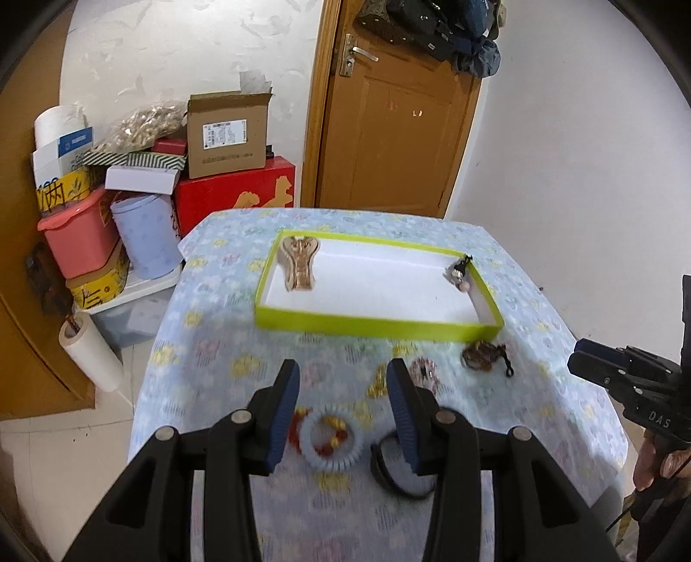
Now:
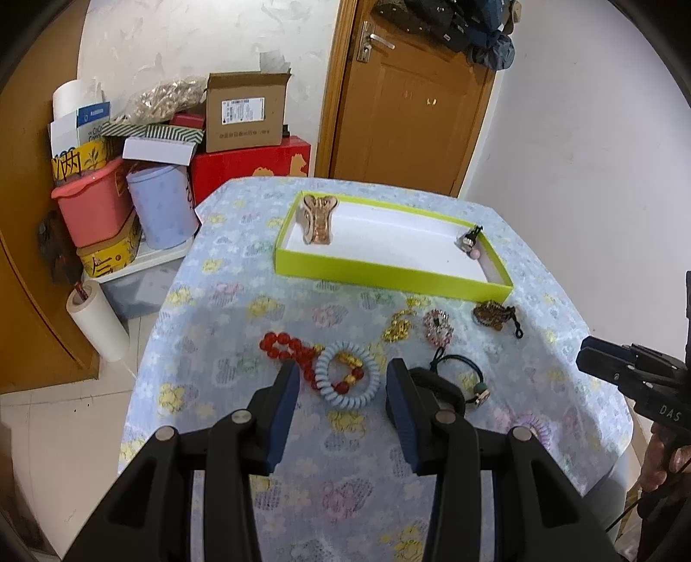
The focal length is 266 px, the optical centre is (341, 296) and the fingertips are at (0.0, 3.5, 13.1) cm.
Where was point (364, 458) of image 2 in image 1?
[350, 514]
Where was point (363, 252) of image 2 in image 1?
[346, 299]
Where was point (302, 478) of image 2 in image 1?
[292, 535]
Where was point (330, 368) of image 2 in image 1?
[314, 431]
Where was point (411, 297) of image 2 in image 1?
[397, 344]
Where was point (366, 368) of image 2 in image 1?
[350, 429]
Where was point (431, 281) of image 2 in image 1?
[417, 328]
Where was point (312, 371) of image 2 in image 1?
[296, 435]
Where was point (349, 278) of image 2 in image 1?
[332, 330]
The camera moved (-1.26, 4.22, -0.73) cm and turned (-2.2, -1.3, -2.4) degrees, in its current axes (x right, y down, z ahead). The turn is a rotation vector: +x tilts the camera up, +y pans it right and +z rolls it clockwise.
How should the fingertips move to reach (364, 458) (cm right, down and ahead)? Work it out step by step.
Same point in image 1: (350, 514)
Lens distortion: too large to triangulate
Depth by eye ≈ 15.7 cm
Right of the camera ≈ 1.6 cm
Down from the camera ≈ 11.0 cm
Offset = (right, down, depth) - fingertips = (1.6, 11.0, 15.7) - (0.0, 3.5, 13.1) = (1.6, 7.5, 2.6) cm
Would closing now pinch that exact spot? no
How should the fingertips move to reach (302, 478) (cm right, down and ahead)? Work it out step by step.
Same point in image 1: (292, 535)
Lens distortion: too large to triangulate
Depth by eye ≈ 14.1 cm
Right of the camera ≈ -2.5 cm
Down from the camera ≈ 11.8 cm
Offset = (right, down, depth) - fingertips = (-2.5, 11.8, 14.1) - (0.0, 3.5, 13.1) = (-2.5, 8.3, 1.0) cm
Would closing now pinch that exact spot? no
